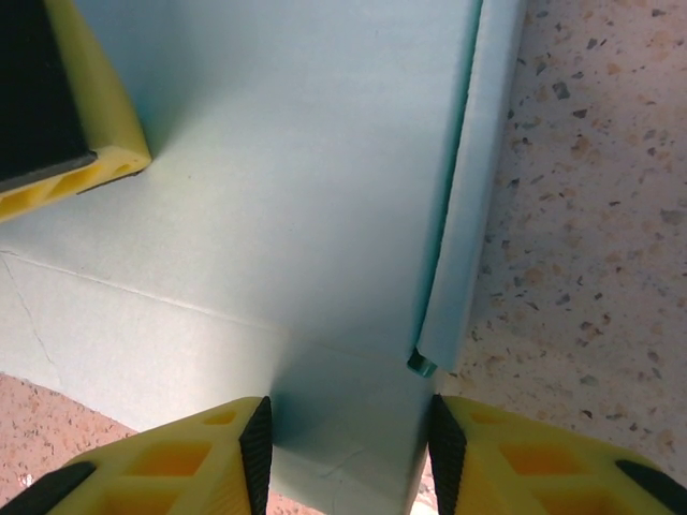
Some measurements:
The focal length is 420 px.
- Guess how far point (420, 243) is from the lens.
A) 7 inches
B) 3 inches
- B
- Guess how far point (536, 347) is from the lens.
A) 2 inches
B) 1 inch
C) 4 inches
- C
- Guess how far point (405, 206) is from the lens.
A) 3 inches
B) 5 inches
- A
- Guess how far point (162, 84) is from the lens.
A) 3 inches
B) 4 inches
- B
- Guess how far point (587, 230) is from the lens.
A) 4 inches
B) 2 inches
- A
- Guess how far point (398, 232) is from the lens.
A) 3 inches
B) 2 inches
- A
